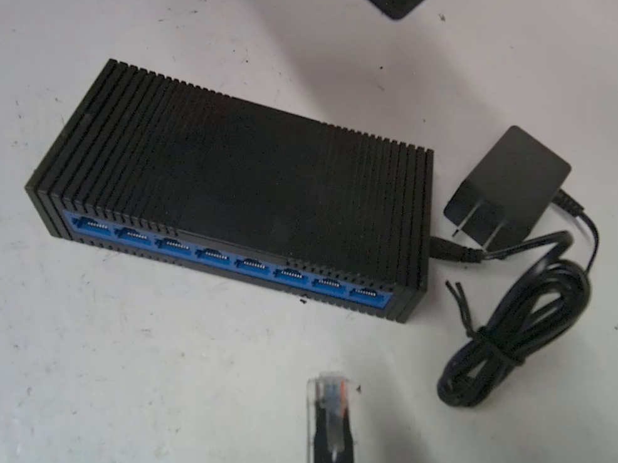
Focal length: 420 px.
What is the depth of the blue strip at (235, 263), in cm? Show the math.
True size ≈ 11.8 cm
Edges: (69, 222), (387, 302)
Size in pixels = √((387 - 69)² + (302 - 222)²) = 328 px
Distance = focal length × true size / size in pixels = 420 × 11.8 / 328 = 15.1 cm
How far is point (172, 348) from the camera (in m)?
0.15
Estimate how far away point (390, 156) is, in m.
0.18
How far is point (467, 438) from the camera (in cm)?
15.5
